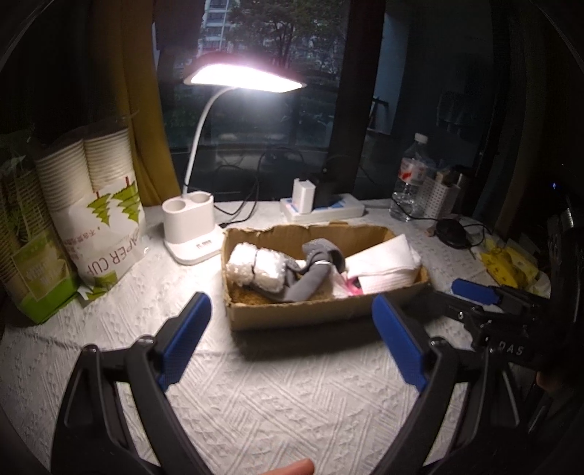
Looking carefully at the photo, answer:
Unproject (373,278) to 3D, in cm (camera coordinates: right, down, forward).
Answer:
(10.9, 5.6, 27.4)

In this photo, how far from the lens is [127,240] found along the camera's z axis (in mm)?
253

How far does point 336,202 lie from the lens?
0.500 meters

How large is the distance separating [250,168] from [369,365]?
50.8cm

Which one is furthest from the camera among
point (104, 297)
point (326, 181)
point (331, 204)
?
point (331, 204)

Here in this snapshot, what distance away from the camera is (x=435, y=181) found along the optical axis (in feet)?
1.619

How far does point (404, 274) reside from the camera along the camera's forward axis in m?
0.270

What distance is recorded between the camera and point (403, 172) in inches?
18.40

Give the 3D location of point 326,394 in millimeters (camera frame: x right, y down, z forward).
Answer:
(38, 166, 188)

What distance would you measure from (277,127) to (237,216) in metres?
0.259

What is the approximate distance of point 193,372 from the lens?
187 mm

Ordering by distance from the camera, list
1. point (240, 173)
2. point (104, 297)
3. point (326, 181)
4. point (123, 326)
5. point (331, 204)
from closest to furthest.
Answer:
point (123, 326) → point (104, 297) → point (326, 181) → point (331, 204) → point (240, 173)

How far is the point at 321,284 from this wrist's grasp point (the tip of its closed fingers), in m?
0.122

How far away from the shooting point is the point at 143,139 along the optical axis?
31.9cm

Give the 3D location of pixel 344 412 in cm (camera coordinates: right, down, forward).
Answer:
(5.5, 18.1, 17.0)

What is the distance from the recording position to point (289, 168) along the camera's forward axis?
59.3cm

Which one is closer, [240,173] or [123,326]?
[123,326]

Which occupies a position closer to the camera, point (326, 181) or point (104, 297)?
point (104, 297)

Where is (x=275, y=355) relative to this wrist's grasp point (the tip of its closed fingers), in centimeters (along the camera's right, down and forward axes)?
(-1.7, 9.8, 9.2)

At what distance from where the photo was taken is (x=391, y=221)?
51.6 cm

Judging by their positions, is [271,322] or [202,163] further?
[202,163]

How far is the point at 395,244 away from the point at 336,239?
0.092 m

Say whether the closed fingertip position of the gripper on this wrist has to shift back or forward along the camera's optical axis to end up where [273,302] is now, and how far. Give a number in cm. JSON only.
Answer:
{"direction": "forward", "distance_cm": 11.3}

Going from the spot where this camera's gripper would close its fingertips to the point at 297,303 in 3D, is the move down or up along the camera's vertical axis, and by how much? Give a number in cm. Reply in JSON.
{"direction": "down", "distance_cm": 3.0}

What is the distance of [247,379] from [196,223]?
0.816ft

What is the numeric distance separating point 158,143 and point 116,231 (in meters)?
0.198

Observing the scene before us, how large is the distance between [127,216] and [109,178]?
0.204 ft
